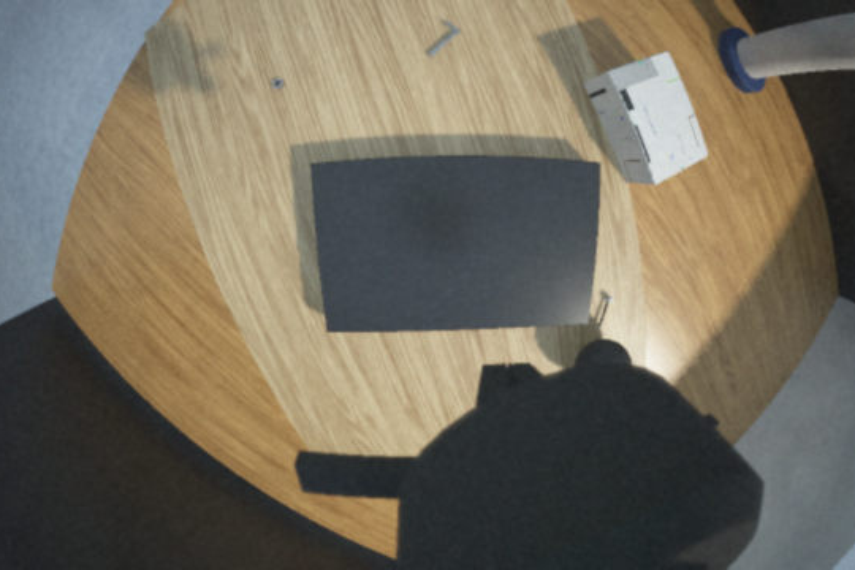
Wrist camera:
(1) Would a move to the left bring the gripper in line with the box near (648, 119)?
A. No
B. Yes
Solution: A. No
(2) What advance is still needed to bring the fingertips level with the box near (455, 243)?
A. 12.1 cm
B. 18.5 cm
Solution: B. 18.5 cm
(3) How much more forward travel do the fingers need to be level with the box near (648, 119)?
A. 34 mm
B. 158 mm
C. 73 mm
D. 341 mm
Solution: B. 158 mm
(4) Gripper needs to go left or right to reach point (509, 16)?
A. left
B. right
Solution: B. right
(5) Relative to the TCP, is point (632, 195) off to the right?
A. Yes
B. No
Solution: A. Yes
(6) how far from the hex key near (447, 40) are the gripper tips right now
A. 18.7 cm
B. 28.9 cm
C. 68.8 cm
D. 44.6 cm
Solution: B. 28.9 cm
